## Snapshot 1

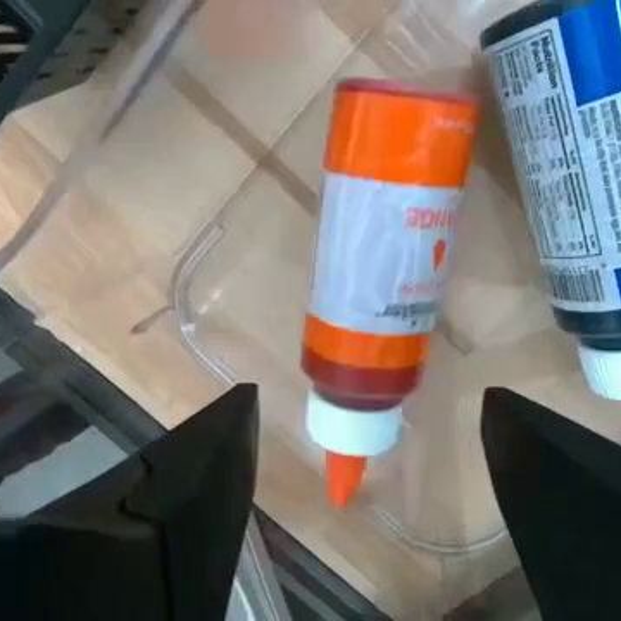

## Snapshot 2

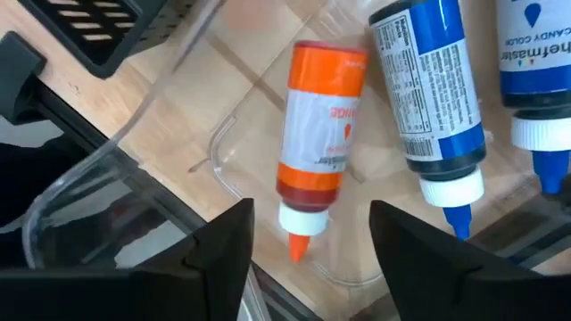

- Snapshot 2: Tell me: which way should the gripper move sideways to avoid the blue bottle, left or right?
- Left
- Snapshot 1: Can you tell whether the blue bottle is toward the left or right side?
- Right
